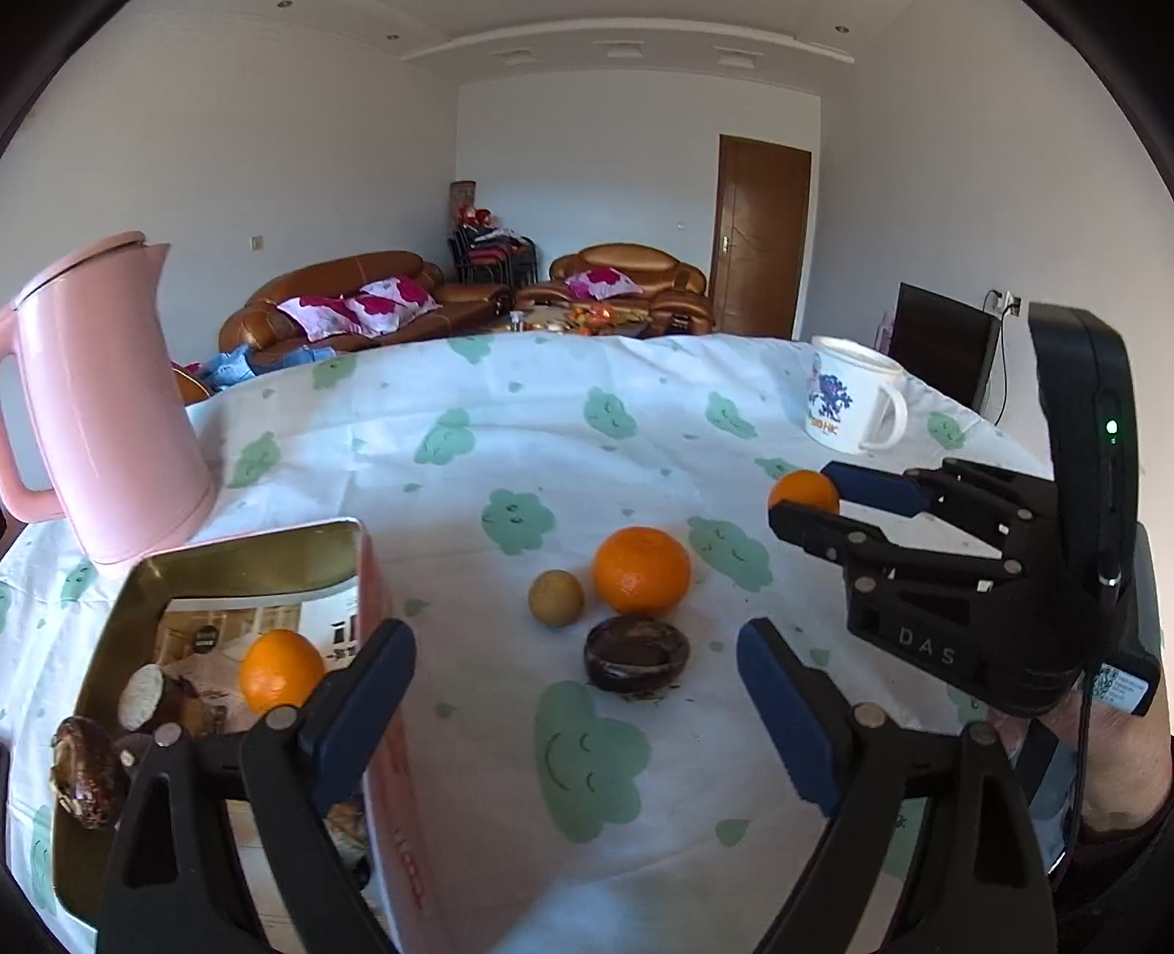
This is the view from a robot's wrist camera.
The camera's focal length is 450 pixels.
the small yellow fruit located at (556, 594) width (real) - 25 millimetres
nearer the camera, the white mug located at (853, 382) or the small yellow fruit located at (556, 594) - the small yellow fruit
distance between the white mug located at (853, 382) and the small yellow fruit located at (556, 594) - 332 millimetres
